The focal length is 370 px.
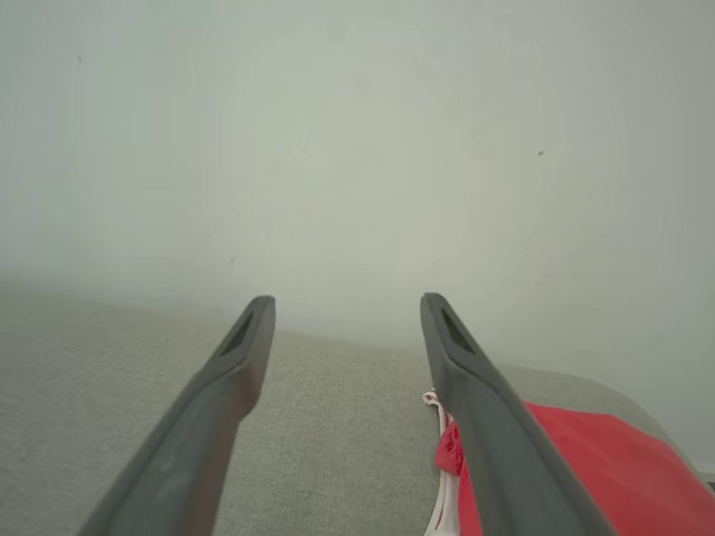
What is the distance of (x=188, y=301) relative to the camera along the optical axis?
0.545m

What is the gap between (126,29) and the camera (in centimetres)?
42.4

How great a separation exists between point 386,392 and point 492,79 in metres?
0.345

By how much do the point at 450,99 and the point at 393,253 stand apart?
188mm

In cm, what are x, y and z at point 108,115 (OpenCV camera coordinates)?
(-30.8, -18.9, 46.0)

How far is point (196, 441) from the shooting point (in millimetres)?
63

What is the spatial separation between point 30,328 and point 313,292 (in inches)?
12.05

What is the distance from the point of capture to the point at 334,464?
0.758ft

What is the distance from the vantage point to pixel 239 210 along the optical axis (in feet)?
1.586

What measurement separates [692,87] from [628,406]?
34.2cm

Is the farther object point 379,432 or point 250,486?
point 379,432

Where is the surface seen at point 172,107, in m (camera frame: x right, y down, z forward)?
(-0.221, -0.192, 0.448)

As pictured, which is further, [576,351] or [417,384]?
[576,351]

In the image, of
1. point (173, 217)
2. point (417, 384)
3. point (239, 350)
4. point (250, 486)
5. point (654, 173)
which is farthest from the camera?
point (173, 217)

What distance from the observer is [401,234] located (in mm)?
470

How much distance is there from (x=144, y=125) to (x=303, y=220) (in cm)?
22.6

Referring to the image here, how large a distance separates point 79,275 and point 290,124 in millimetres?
406

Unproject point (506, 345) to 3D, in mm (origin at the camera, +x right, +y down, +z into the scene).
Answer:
(213, 111, 508)

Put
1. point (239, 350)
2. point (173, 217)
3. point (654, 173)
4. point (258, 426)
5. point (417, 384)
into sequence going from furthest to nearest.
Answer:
point (173, 217) > point (654, 173) > point (417, 384) > point (258, 426) > point (239, 350)

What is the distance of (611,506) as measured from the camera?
189 millimetres

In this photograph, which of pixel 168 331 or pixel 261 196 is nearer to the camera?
pixel 168 331

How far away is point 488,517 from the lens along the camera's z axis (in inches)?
2.41

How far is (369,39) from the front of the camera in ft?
1.314
